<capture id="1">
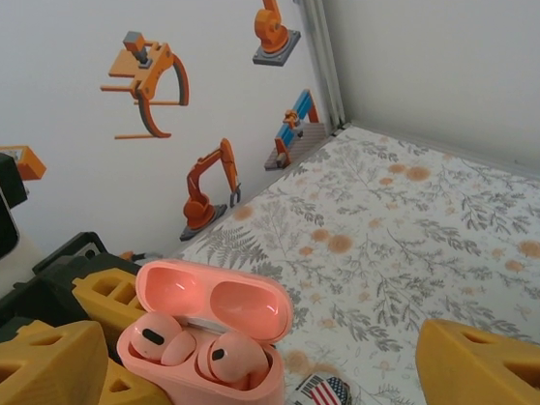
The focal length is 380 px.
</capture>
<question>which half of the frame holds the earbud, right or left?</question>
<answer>left</answer>
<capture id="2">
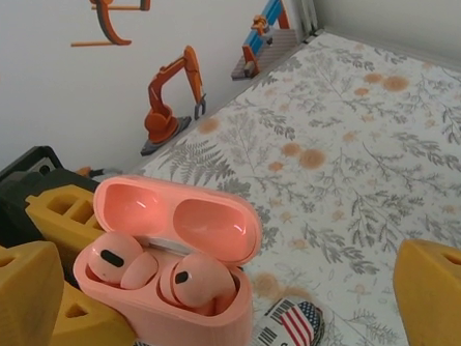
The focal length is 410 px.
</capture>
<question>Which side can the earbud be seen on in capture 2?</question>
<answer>left</answer>
